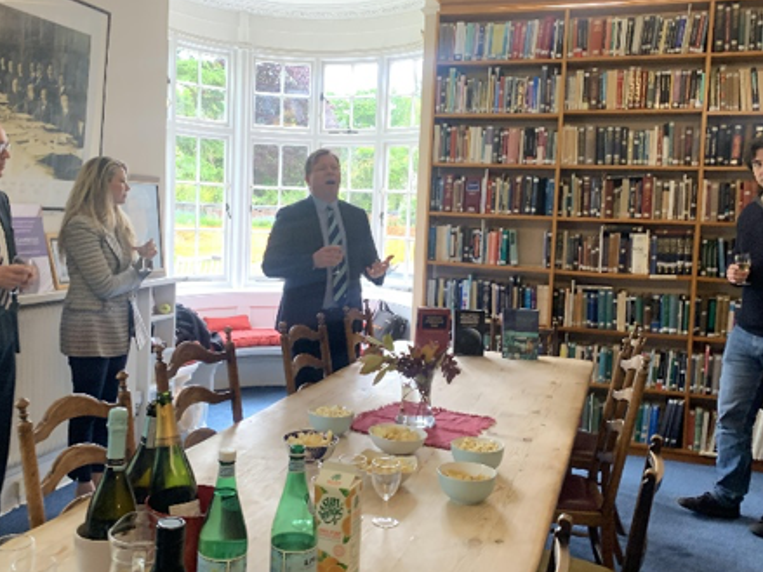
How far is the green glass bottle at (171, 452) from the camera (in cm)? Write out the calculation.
Edge pixels: (167, 388), (156, 513)
Real span ≈ 20.1 cm
Span in the image = sqrt((167 - 156)^2 + (513 - 388)^2) = 125 px
Focal length ≈ 730 px
Depth = focal length * real span / span in the image = 730 * 20.1 / 125 = 117.4 cm
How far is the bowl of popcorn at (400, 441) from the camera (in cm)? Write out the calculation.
Edge pixels: (368, 432), (424, 443)
Real span ≈ 13.8 cm
Span in the image = sqrt((424 - 368)^2 + (443 - 432)^2) = 57 px
Depth = focal length * real span / span in the image = 730 * 13.8 / 57 = 176.7 cm
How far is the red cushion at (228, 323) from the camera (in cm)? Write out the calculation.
Edge pixels: (206, 325), (250, 322)
Real span ≈ 34.6 cm
Span in the image = sqrt((250 - 206)^2 + (325 - 322)^2) = 44 px
Depth = focal length * real span / span in the image = 730 * 34.6 / 44 = 574.0 cm
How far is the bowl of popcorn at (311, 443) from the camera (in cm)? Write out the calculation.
Edge pixels: (283, 438), (335, 446)
Real span ≈ 12.3 cm
Span in the image = sqrt((335 - 283)^2 + (446 - 438)^2) = 53 px
Depth = focal length * real span / span in the image = 730 * 12.3 / 53 = 169.4 cm
